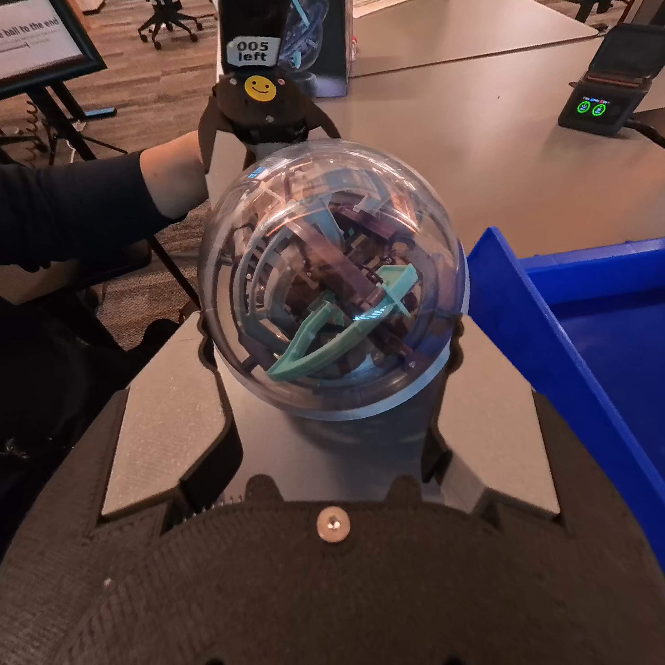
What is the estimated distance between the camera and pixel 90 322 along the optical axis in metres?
0.496

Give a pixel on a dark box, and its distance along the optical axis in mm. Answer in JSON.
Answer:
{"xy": [324, 54], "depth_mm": 443}

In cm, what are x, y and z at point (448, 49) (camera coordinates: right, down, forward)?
(23.4, -57.2, 56.3)

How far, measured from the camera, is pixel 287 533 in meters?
0.048

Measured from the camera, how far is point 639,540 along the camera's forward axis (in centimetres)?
5.2

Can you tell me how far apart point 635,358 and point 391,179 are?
0.843ft

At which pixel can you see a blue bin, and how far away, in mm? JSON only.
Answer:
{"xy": [575, 324], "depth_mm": 244}

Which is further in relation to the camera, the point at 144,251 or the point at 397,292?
the point at 144,251

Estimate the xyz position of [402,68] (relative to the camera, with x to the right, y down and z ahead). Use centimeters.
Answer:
(13.5, -50.5, 53.3)

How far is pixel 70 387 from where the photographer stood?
0.278 m

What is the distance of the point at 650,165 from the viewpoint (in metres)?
0.346

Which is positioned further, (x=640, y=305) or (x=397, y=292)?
(x=640, y=305)

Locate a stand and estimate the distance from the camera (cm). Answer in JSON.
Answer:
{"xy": [40, 46], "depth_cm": 46.2}

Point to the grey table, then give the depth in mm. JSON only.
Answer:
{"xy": [467, 151], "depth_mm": 387}

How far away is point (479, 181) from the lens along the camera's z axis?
1.158 feet

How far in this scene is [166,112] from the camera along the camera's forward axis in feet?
7.328

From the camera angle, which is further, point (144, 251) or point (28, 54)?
point (28, 54)

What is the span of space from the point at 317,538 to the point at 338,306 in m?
0.081

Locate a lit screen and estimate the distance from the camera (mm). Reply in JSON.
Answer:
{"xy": [593, 107], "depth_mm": 368}

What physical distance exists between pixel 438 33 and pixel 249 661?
93.6 cm

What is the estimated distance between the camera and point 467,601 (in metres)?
0.041

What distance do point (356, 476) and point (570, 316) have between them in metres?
0.233

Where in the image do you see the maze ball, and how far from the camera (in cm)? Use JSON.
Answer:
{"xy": [331, 280], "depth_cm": 11.4}
